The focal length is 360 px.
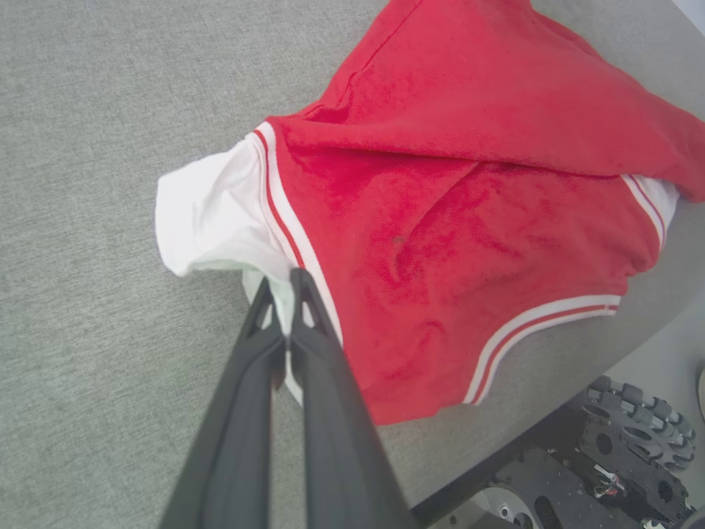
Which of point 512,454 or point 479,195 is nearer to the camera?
point 479,195

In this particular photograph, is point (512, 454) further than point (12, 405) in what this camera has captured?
Yes

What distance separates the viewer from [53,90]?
176 millimetres

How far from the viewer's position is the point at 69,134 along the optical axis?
17.1 cm

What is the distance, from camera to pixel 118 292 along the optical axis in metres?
0.161

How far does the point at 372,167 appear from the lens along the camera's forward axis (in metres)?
0.219

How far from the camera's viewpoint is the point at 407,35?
0.258 meters

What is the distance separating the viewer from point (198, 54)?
210 millimetres

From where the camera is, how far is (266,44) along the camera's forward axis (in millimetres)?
229

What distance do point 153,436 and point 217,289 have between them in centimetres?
7.4

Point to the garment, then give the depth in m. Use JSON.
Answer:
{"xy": [461, 220], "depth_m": 0.235}

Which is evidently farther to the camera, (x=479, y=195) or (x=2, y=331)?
(x=479, y=195)

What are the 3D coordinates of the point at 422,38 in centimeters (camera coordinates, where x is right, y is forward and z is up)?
(5.1, 26.1, 16.4)

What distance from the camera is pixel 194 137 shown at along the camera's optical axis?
19.3 cm

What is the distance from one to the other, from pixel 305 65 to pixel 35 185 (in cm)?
17.5

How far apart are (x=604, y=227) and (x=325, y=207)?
20.2cm

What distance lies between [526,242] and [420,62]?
0.144 m

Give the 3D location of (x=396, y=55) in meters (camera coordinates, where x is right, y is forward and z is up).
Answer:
(0.030, 0.251, 0.147)
